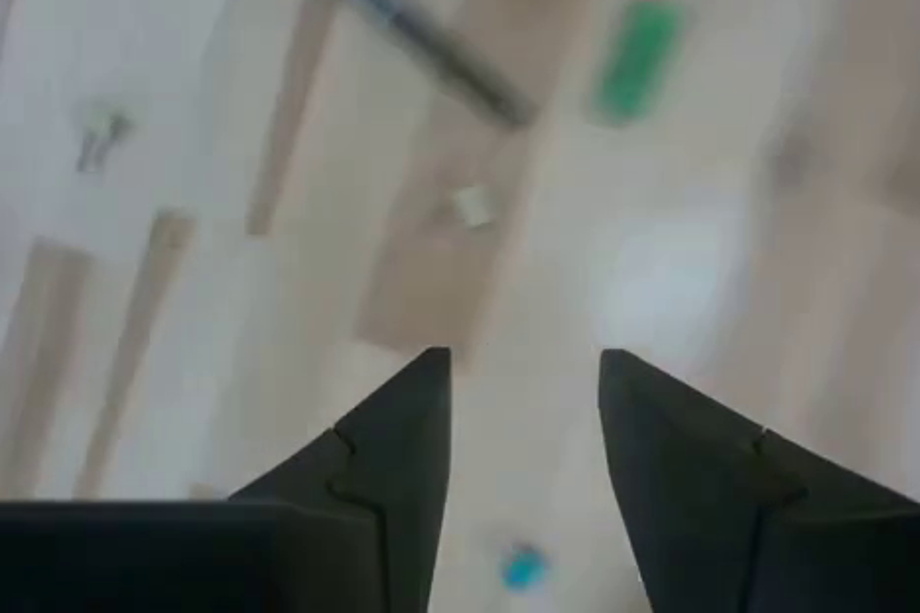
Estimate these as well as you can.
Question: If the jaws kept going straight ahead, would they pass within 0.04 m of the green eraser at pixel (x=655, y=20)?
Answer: no

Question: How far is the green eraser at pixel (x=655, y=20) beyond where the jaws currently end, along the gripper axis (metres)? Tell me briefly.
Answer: Roughly 0.17 m.

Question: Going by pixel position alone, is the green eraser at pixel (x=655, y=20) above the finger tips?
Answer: Yes.

